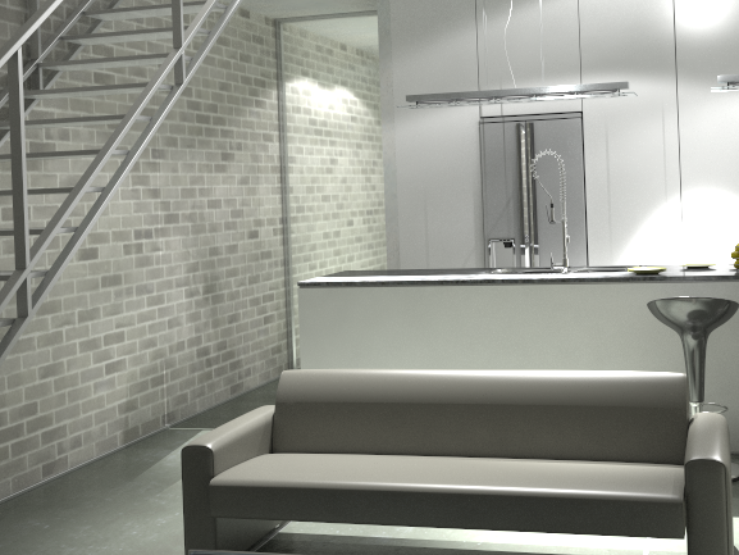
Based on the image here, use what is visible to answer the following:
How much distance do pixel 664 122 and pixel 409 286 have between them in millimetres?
2554

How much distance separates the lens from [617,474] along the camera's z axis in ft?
14.1

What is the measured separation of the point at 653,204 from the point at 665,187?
0.47ft

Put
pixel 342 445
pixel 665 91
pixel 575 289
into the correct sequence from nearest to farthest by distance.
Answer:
1. pixel 342 445
2. pixel 575 289
3. pixel 665 91

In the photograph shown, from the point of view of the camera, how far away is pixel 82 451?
666 cm

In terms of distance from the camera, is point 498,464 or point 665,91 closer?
point 498,464

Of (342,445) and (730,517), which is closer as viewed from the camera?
(730,517)

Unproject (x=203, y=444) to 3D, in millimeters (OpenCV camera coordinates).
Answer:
(-658, 656, 4579)

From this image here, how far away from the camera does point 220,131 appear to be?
8460mm

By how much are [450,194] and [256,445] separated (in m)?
3.94

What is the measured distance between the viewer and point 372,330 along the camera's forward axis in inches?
267

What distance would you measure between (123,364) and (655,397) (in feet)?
11.9

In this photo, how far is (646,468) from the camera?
4413 mm

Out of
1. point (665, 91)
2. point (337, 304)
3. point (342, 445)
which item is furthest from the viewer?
point (665, 91)

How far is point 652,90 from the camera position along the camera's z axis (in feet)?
26.2

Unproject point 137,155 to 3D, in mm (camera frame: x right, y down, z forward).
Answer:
(-1103, -580, 5405)

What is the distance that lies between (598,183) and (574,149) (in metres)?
0.31

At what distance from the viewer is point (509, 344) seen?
6530 mm

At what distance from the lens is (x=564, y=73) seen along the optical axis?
8168 millimetres

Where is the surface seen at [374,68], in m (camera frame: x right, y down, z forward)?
(0.04, -1.72, 9.27)

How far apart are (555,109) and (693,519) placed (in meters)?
4.69

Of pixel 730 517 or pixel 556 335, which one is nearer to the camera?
pixel 730 517

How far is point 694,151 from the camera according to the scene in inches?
313
